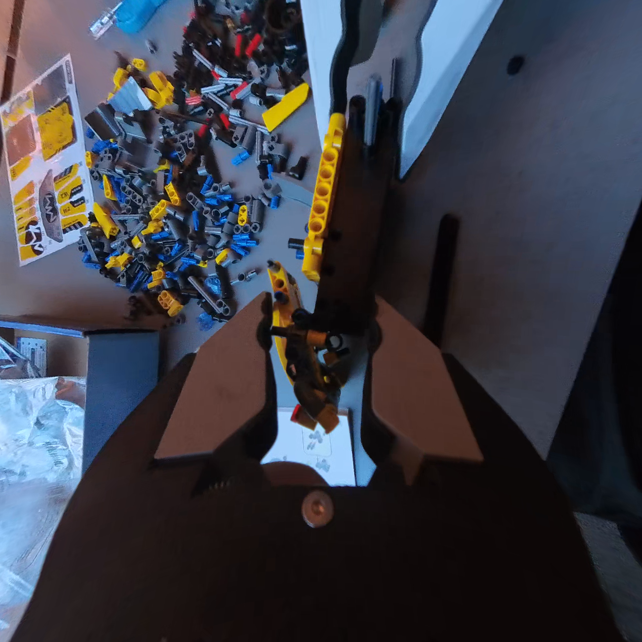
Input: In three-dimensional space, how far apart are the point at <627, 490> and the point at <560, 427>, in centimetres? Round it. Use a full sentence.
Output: In the real scene, the point at <627, 490> and the point at <560, 427> are separated by 6 centimetres, point to point.
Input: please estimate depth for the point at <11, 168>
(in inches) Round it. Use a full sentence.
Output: From the lens, the point at <11, 168> is about 12 inches away.
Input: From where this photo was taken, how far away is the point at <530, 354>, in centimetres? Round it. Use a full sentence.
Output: The point at <530, 354> is at a depth of 15 centimetres.
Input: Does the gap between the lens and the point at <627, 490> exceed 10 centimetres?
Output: yes
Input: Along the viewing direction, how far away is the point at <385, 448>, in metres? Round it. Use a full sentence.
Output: The distance between the lens and the point at <385, 448> is 0.07 metres.
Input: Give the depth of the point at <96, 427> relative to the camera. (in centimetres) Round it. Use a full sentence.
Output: The point at <96, 427> is at a depth of 19 centimetres.
